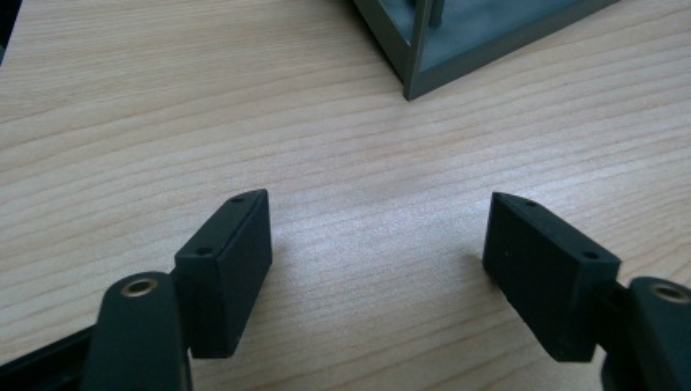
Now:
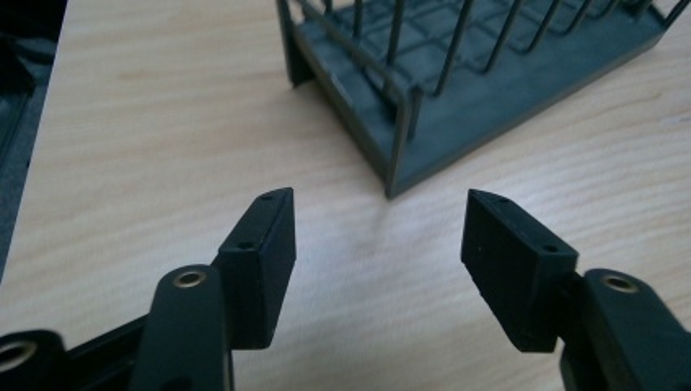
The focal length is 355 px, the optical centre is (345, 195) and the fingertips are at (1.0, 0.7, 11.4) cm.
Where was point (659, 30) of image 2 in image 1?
out of view
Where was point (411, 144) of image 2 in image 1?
[435, 32]
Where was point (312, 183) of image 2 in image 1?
[318, 82]
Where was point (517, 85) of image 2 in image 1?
out of view
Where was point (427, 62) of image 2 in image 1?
out of view
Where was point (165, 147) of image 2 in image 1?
[154, 45]
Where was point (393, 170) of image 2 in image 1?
[412, 64]
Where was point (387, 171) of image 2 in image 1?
[405, 68]
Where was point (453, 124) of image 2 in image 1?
[489, 12]
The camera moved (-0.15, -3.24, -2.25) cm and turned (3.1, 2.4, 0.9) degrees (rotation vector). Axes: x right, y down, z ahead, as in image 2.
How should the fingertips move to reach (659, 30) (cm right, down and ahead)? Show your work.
In image 1: out of view, so can't triangulate
Depth: about 22.4 cm
Right of the camera: about 19.9 cm
Down from the camera: about -10.6 cm
From the fingertips = (right, down, depth) - fingertips = (19.9, -10.6, 22.4) - (1.0, 0.7, 11.4) = (18.9, -11.3, 11.0) cm
If I closed now, would that point be between the fingertips? no
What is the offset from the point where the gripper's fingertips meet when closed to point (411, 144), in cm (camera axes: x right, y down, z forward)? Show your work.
In image 1: (435, 32)
Lens distortion: small
Without the rotation = (435, 32) rotated by (-3.1, -2.4, -0.9) degrees = (415, 55)
Parallax in y = 55 - 144 = -89 px
Pixels from centre = 55 - 195 = -140 px
Depth = (focal length * move down - pixels from centre * move ahead) / parallax = (355 * (-3.24) - (-140) * (-2.25)) / (-89) = (-1150.2 - 315) / (-89) = -1465.2 / (-89) = 16.5 cm
Right of the camera = (x - centre x) * depth / focal length = (411 - 345) * 16.5 / 355 = 3.1 cm
Down from the camera = (y - centre y) * depth / focal length = (144 - 195) * 16.5 / 355 = -2.4 cm
From the fingertips = (right, down, depth) - fingertips = (3.1, -2.4, 16.5) - (1.0, 0.7, 11.4) = (2.1, -3.1, 5.1) cm
If I closed now, would that point be between the fingertips? no
